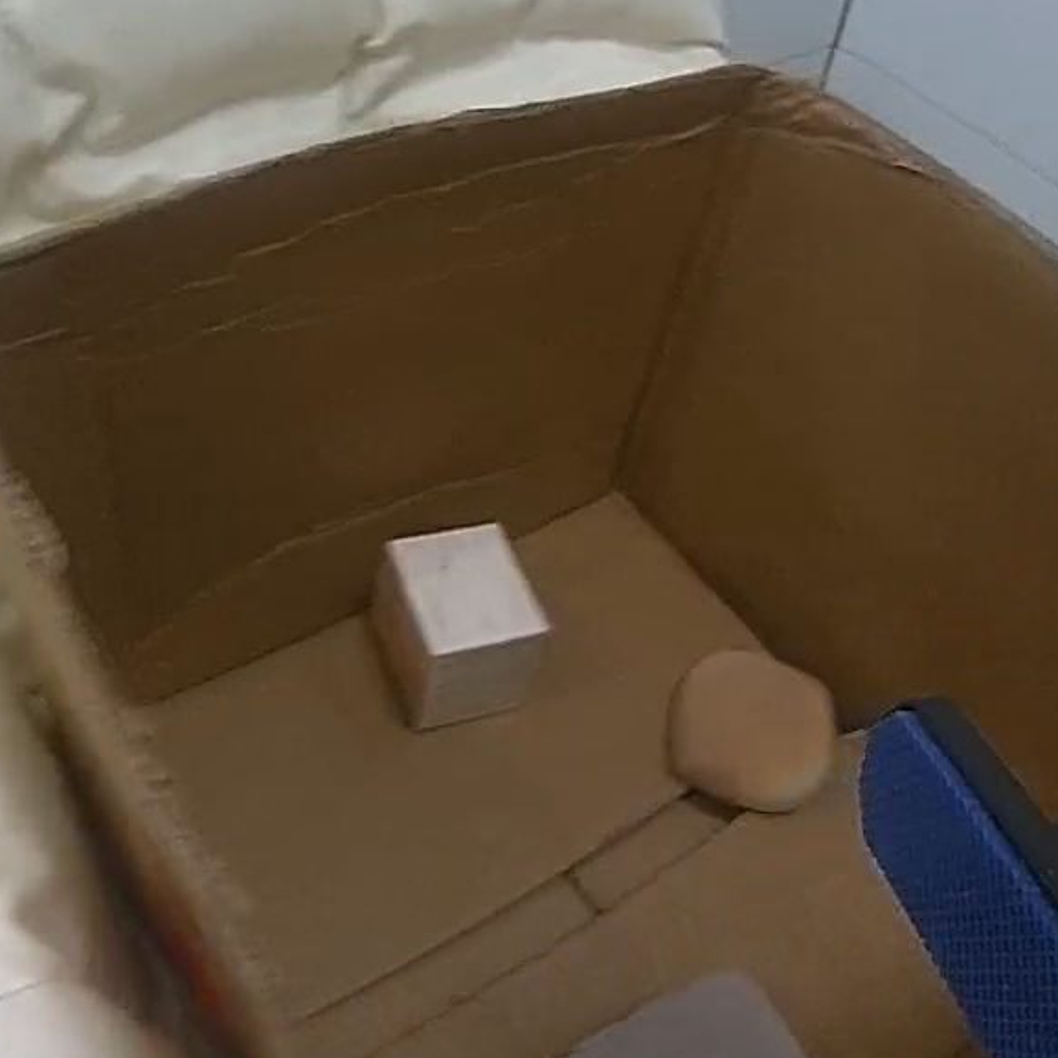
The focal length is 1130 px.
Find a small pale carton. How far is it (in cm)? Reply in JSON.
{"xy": [463, 625], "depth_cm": 37.8}
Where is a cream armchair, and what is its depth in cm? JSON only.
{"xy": [101, 6], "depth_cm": 39.7}
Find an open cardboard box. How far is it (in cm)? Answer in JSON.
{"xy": [910, 355], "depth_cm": 33.9}
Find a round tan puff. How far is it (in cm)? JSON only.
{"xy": [748, 731], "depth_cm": 38.9}
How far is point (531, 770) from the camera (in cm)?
39.6
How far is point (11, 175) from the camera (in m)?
0.39
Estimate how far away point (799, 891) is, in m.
0.36
